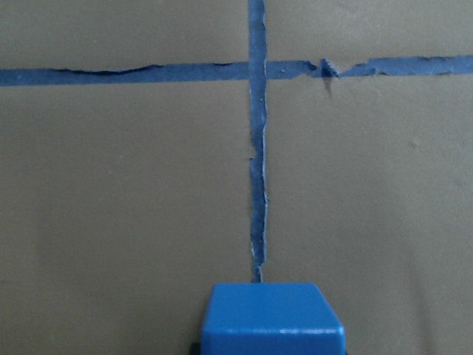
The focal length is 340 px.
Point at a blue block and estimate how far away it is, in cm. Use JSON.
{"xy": [252, 318], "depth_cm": 13.0}
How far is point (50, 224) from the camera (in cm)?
18.6
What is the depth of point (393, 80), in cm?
18.2
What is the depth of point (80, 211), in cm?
18.6
